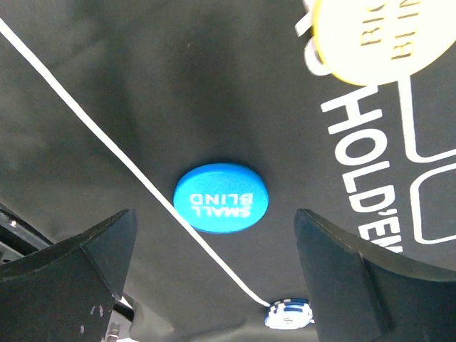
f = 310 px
Input: please estimate depth for the blue disc at (221, 195)
Tell me briefly.
Output: The estimated depth of the blue disc at (221, 195) from the camera is 16.0 cm.
Input: Check whether the width of the blue disc at (221, 195) is under 2.9 cm.
Output: No
Input: I'd like the distance from the camera to the yellow disc at (381, 38). Tell me briefly.
Output: Seen from the camera, the yellow disc at (381, 38) lies at a depth of 10.6 cm.
